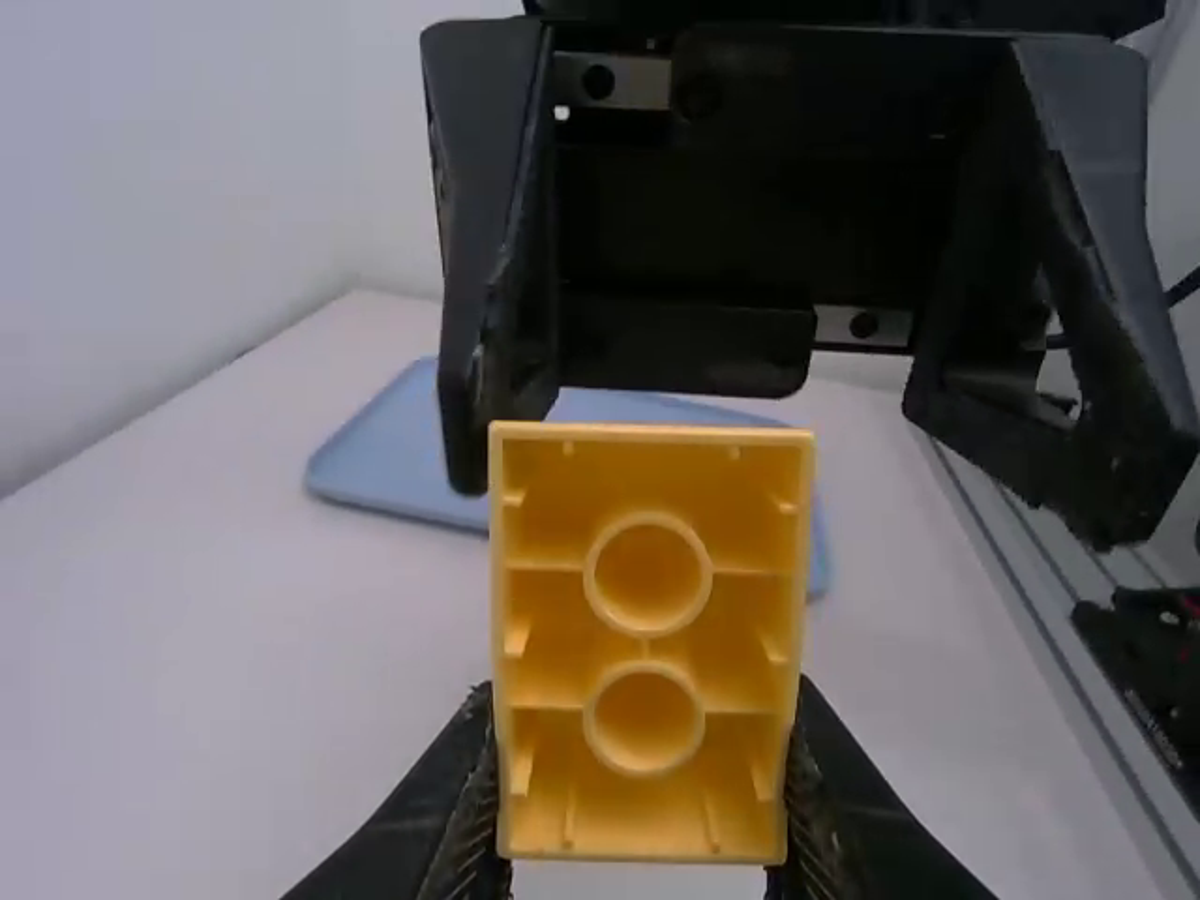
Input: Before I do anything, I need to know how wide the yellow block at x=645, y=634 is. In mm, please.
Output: 32
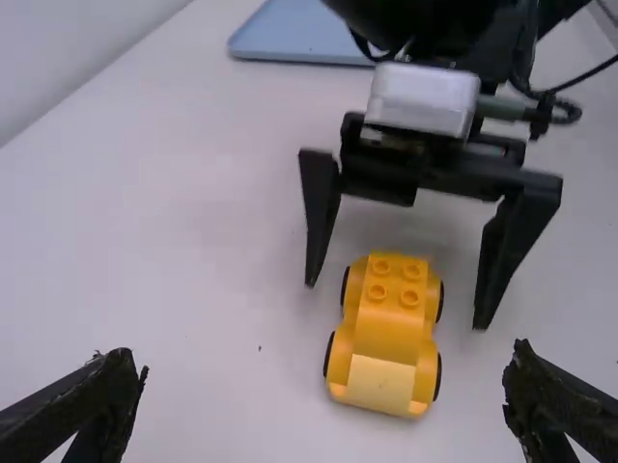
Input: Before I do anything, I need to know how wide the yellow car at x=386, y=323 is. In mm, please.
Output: 50
